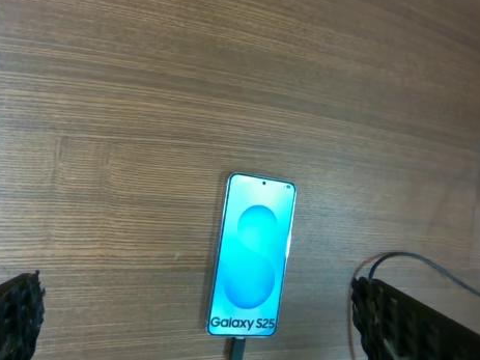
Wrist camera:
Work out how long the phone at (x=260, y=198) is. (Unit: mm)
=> 144
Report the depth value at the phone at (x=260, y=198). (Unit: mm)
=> 309
